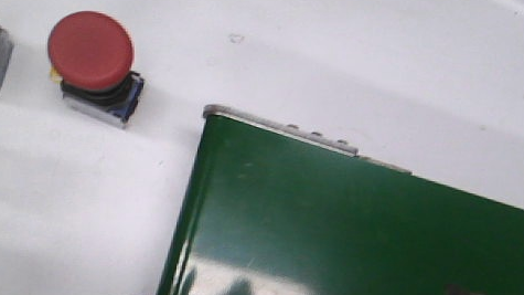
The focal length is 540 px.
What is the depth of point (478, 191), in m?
0.376
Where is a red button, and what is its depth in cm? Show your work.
Pixel: (91, 51)
Edge pixels: (63, 78), (118, 23)
Size in the image = sqrt((118 - 63)**2 + (78 - 23)**2) = 78 px
Physical size ~ 3.7 cm
Distance from the camera = focal length * physical size / size in the image = 540 * 3.7 / 78 = 25.6 cm
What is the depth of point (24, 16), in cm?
32.1
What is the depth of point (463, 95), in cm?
38.3
